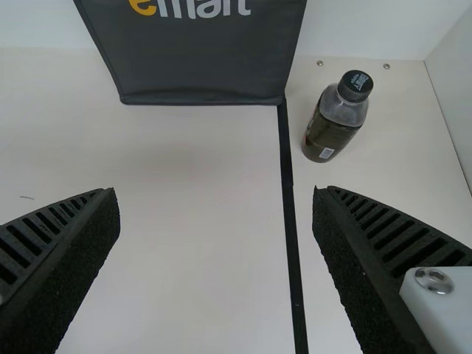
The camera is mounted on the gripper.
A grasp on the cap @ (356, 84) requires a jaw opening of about 4 cm.
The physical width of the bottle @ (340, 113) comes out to 6 cm.
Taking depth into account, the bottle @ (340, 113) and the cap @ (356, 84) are 4 cm apart.
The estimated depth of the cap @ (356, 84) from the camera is 35 cm.
